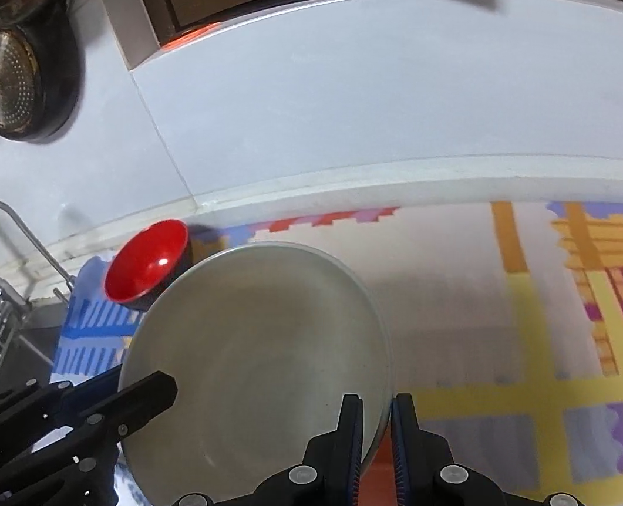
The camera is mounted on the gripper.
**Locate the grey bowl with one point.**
(253, 361)

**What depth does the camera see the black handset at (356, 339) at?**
I can't spot any black handset.

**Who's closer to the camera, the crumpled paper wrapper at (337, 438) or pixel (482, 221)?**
I can't find the crumpled paper wrapper in this picture.

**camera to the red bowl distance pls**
About 0.418 m.

